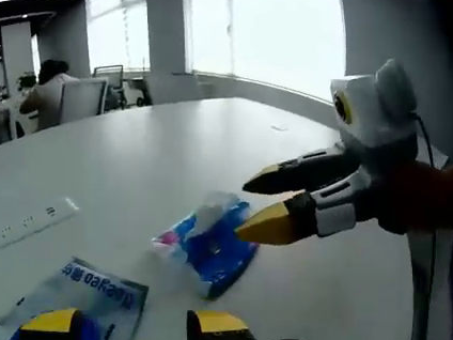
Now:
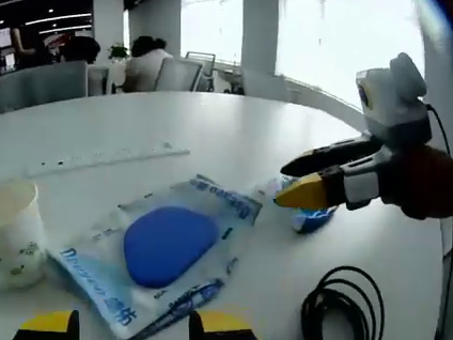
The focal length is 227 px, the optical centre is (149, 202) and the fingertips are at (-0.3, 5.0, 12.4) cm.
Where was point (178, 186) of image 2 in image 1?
[53, 280]
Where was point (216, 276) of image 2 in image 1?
out of view
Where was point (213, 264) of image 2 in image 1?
out of view
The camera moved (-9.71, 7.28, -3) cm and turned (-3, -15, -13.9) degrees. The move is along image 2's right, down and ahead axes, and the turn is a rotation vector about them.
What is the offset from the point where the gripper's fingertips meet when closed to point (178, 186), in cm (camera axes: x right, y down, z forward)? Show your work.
Same point in image 1: (53, 280)
Lens distortion: too large to triangulate
Depth: about 27.6 cm
Right of the camera = (x - centre x) * depth / focal length = (178 - 149) * 27.6 / 227 = 3.5 cm
Down from the camera = (y - centre y) * depth / focal length = (186 - 202) * 27.6 / 227 = -1.9 cm
Offset = (right, down, depth) - fingertips = (3.5, -1.9, 27.6) - (-0.3, 5.0, 12.4) = (3.8, -6.9, 15.2) cm
Between the fingers? no
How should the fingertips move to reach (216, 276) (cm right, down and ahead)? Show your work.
Same point in image 1: out of view, so can't triangulate
Depth: about 18.7 cm
Right of the camera: about 5.9 cm
Down from the camera: about 6.5 cm
Offset = (right, down, depth) - fingertips = (5.9, 6.5, 18.7) - (-0.3, 5.0, 12.4) = (6.2, 1.5, 6.3) cm
Between the fingers? no
